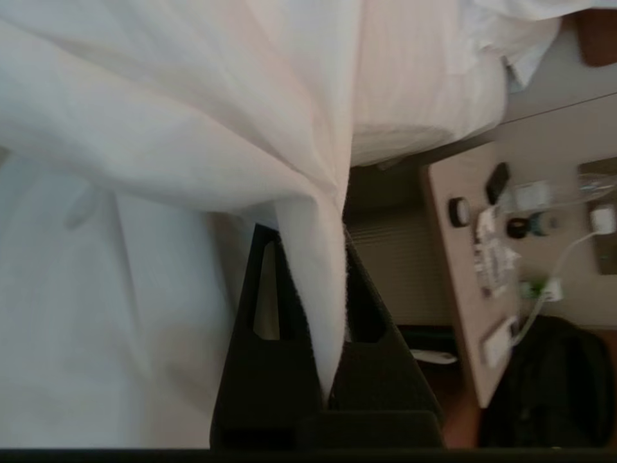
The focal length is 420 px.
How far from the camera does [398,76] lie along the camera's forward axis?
1.682ft

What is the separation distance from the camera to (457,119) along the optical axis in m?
0.72

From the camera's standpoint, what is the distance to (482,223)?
88.8 cm

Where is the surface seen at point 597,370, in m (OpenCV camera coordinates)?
(0.651, 0.315, 1.003)

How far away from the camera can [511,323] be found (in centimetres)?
100.3

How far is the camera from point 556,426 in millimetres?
955

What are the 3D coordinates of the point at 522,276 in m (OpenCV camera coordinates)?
(0.551, 0.119, 1.133)

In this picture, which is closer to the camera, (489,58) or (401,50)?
(401,50)

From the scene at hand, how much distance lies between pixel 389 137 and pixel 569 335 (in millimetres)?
758

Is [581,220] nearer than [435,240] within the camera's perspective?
No

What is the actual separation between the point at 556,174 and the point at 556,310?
34.6 cm

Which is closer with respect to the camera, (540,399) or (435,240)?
(435,240)

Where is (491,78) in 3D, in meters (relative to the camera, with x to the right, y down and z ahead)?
(0.332, -0.278, 0.796)

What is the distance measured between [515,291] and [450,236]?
1.312 feet

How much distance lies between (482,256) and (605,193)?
0.36m

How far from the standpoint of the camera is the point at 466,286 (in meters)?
0.82

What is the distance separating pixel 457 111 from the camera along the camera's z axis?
70.9 centimetres

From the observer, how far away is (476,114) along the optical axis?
79.2 cm

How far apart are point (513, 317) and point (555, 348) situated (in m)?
0.10

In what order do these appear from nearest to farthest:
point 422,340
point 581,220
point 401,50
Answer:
1. point 401,50
2. point 422,340
3. point 581,220

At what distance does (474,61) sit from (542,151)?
1.503 ft

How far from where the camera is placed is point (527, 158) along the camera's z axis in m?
1.08

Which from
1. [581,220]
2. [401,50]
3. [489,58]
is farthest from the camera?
[581,220]
